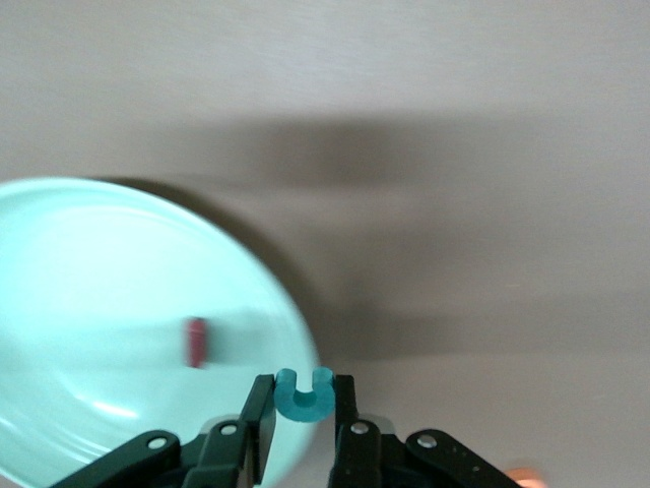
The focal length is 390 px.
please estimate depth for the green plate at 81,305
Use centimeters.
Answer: 19.6
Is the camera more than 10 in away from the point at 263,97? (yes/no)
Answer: No.
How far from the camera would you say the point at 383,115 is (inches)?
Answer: 6.6
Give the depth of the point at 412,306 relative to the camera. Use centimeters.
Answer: 20.0
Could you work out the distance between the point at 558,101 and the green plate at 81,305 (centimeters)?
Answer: 24.1
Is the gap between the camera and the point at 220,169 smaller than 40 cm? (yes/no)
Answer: Yes.
